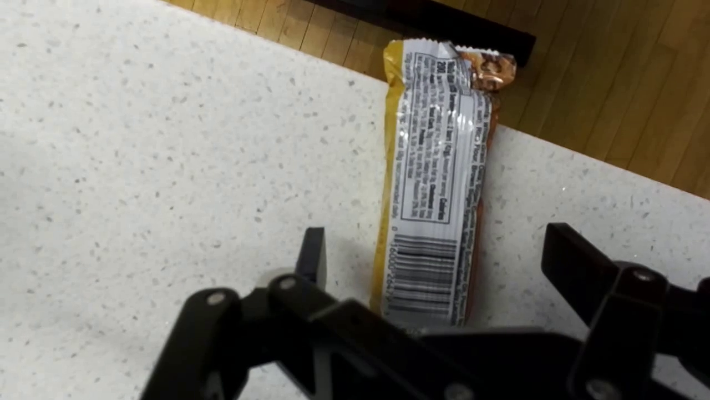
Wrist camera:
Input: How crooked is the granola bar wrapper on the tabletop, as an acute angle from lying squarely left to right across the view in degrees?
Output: 87 deg
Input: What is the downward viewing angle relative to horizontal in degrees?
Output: 83 deg
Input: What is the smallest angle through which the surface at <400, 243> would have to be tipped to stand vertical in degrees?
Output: 79 deg
